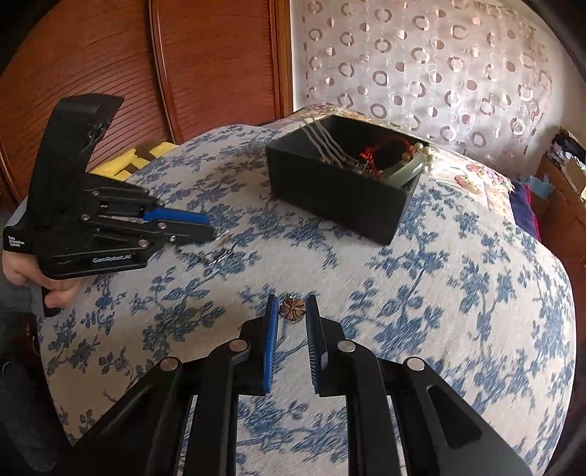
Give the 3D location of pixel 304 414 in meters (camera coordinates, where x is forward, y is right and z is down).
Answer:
(0.101, 0.007, 0.094)

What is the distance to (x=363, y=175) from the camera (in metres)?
0.15

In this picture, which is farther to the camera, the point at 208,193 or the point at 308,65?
the point at 308,65

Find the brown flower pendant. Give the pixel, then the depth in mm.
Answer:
(292, 309), 145 mm

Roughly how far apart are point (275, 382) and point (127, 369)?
11.2 cm

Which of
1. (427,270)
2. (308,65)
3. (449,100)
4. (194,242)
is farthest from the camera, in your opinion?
(308,65)

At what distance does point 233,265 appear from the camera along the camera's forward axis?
0.17m

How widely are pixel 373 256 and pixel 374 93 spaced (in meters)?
2.05

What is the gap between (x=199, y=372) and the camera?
68mm

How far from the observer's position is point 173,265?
17.6cm

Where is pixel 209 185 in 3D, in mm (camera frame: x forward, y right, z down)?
(254, -100, -75)

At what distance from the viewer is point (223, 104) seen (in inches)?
35.17

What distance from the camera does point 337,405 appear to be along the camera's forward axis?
0.338 ft

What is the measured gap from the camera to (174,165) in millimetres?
307

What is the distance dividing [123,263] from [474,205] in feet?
1.15

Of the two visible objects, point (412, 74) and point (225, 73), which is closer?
point (225, 73)

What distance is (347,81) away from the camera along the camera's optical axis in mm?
1604

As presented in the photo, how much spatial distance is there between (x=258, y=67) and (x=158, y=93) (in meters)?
0.59
